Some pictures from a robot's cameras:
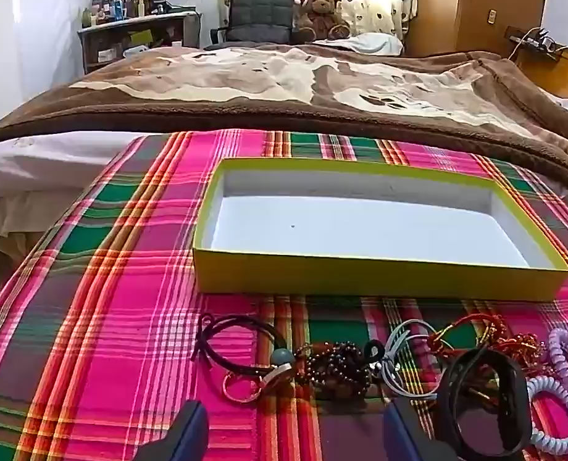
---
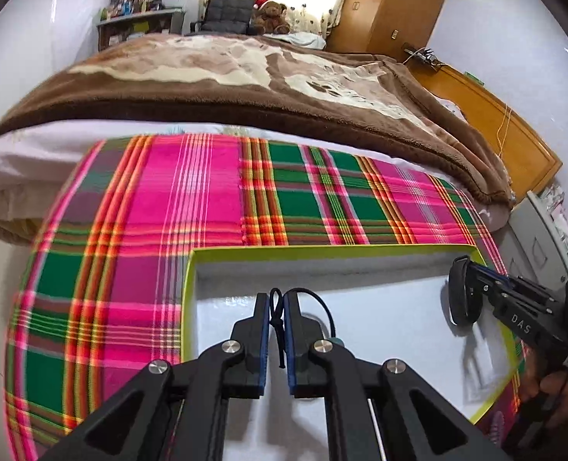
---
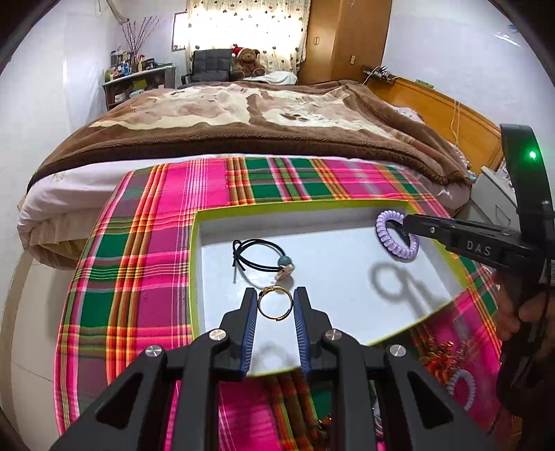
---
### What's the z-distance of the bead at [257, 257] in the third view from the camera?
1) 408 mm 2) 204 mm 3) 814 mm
2

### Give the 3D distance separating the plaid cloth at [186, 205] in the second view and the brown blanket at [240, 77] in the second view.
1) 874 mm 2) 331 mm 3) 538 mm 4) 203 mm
3

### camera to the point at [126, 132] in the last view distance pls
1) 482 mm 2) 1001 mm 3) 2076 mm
1

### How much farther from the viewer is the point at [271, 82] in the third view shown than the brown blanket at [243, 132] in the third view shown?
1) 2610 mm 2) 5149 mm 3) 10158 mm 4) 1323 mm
4

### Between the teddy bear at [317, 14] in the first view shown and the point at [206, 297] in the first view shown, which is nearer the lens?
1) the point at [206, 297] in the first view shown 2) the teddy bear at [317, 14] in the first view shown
1

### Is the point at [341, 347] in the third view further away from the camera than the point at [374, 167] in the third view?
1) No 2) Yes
1

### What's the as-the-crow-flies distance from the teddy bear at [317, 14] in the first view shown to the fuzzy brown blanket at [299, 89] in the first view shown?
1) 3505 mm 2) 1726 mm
2

